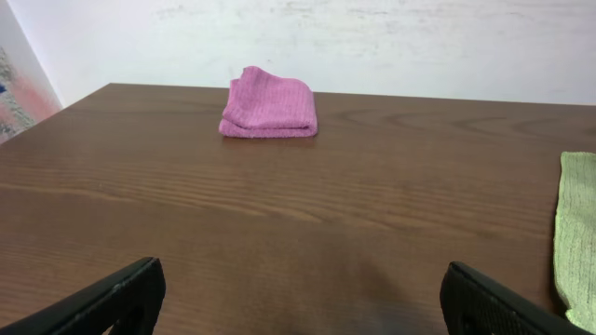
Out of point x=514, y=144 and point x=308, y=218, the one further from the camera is point x=514, y=144.
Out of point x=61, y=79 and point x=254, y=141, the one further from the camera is point x=61, y=79.
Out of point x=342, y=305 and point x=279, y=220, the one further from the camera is point x=279, y=220.
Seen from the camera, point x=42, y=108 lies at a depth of 77.5 centimeters.
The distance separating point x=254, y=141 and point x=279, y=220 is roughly 17.2 centimeters.
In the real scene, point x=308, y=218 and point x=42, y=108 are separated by 83.5 centimeters, point to point.
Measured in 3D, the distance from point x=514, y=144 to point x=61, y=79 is 99.1 centimeters.
